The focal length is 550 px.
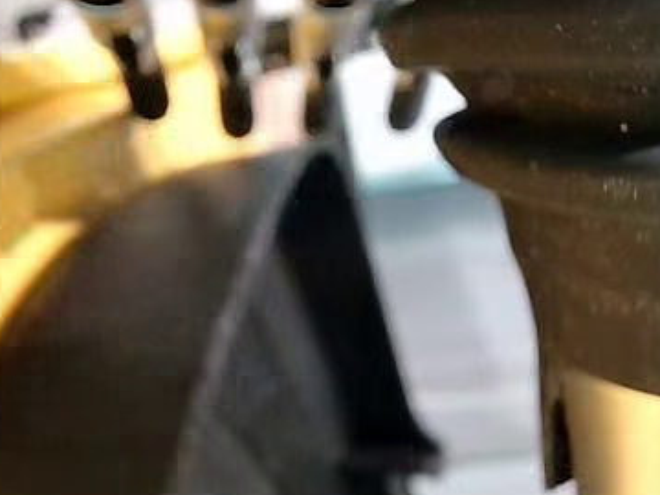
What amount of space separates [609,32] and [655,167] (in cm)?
1.3

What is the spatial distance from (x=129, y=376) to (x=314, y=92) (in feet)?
0.287

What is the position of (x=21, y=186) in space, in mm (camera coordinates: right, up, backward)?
(-58, 12, -98)

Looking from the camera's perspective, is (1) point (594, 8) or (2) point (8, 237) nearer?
(1) point (594, 8)

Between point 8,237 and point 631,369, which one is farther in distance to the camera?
point 8,237

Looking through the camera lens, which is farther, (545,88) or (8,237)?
(8,237)

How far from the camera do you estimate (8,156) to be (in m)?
0.094

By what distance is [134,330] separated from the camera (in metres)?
0.094

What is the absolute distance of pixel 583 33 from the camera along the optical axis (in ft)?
0.171

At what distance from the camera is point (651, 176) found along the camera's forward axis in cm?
5.4

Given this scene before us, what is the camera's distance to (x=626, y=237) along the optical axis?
0.059 metres

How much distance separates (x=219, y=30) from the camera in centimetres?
11.8

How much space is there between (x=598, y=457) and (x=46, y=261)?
0.320 feet

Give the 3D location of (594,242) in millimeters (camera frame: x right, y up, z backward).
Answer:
(26, 0, -61)

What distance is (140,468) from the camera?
7.9 cm

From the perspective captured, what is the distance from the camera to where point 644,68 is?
0.170 feet

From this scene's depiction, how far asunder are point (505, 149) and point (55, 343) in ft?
0.253

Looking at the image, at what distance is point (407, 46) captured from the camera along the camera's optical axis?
2.58 inches

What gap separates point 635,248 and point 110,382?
2.92 inches

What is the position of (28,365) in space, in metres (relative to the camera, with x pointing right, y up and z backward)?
(-0.051, -0.020, -0.088)
